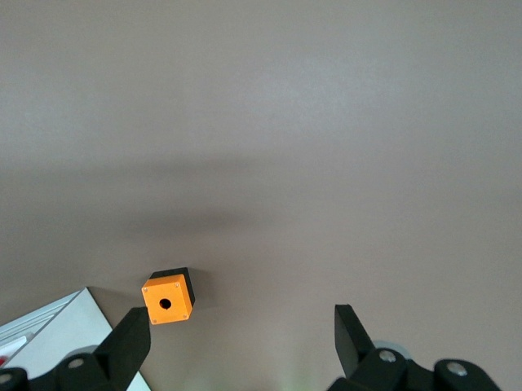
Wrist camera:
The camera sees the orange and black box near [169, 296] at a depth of 56.9 cm.
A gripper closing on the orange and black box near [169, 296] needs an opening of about 9.2 cm.
